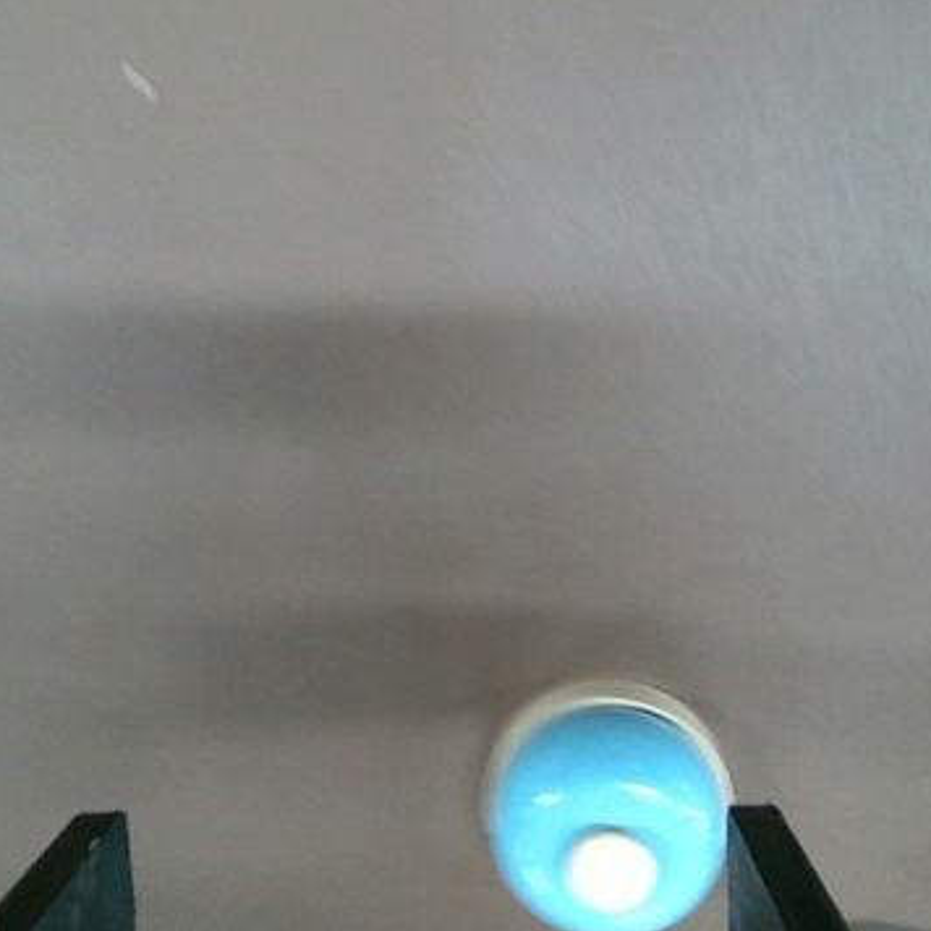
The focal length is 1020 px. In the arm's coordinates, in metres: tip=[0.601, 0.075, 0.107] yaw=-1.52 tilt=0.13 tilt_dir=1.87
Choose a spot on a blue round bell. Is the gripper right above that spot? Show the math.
Blue round bell: pixel (608, 793)
Going straight down, the gripper lands at: (501, 619)
Error right in the picture ≈ 0.028 m
Error up in the picture ≈ -0.032 m
Picture right, in the arm's axes = (cos(yaw), sin(yaw)) = (cos(-1.52), sin(-1.52)) = (0.051, -0.999)
Picture up, in the arm's axes = (-sin(yaw), cos(yaw)) = (0.999, 0.051)
Move = error right * picture right + error up * picture up = 0.028 * (0.051, -0.999) + (-0.032) * (0.999, 0.051) = (-0.031, -0.030) m
Goal = tip + move = (0.601, 0.075) + (-0.031, -0.030) = (0.570, 0.045) m
Length of the move = sqrt((-0.031)^2 + (-0.030)^2) = 0.043 m
Lined up (within 0.02 m)? 0.043 >= 0.02, so no
